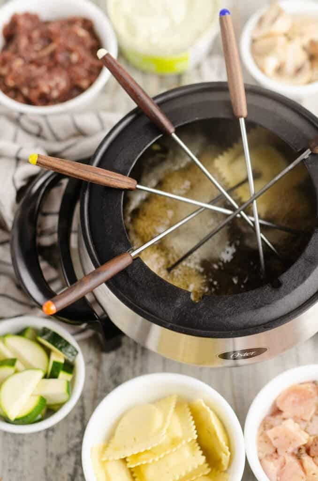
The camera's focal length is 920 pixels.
How much distance lies between the raw chicken chunk at x=287, y=437 and the black pot handle at x=31, y=253, point to point? Answer: 27.0 cm
Which has the lower depth value, the raw chicken chunk at x=287, y=437 or pixel x=18, y=78? Answer: the raw chicken chunk at x=287, y=437
What is the distance between the camera and the black pot handle at x=31, y=253? Answer: 79.9 cm
Could you tell me how far apart the ravioli at x=140, y=428 and the mushroom slice at x=269, y=53 really are? Answer: 40.3 cm
does the mushroom slice at x=269, y=53 sit further than 130 cm away from the lens
Write 1 for yes and 0 for no. Answer: 0
